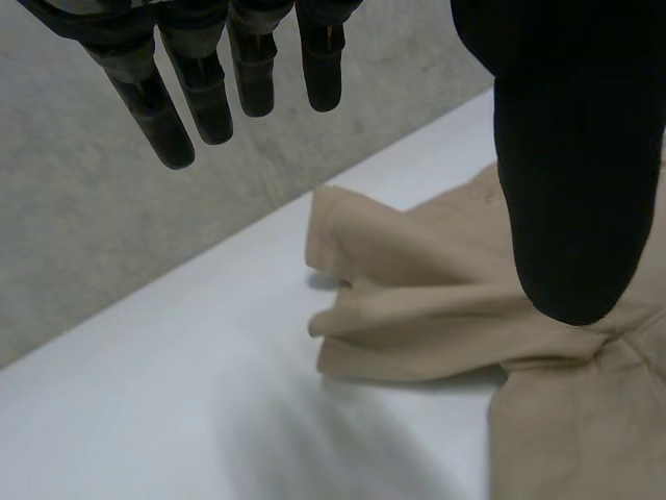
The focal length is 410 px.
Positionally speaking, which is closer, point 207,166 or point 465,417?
point 465,417

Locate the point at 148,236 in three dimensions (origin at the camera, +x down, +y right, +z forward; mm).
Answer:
(-27, -302, 662)

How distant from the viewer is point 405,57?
808mm

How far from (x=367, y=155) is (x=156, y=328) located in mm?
502

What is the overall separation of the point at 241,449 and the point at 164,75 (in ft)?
1.793

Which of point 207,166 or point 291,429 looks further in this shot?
point 207,166

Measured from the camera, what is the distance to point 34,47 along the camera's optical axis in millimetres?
544

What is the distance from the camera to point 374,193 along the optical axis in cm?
67.7

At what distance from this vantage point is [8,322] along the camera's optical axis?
60.0 centimetres

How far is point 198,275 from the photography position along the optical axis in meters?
0.645

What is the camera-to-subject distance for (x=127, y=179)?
24.81 inches

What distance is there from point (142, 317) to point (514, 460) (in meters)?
0.517

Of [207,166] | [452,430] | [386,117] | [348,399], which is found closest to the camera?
[452,430]

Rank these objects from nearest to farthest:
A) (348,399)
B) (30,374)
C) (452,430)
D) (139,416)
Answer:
(452,430)
(348,399)
(139,416)
(30,374)

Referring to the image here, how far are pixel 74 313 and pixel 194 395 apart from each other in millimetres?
339

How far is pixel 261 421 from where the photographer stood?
1.218 feet

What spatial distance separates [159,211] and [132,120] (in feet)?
0.473

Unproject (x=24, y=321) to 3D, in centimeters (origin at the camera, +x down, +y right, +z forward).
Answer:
(10.2, -46.6, 60.9)

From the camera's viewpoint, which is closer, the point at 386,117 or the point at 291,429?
the point at 291,429

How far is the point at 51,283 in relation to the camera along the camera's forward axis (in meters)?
0.614

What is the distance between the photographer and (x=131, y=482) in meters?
0.354

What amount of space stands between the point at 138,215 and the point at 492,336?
55.8cm

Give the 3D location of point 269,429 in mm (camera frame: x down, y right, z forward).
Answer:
(157, -58, 362)
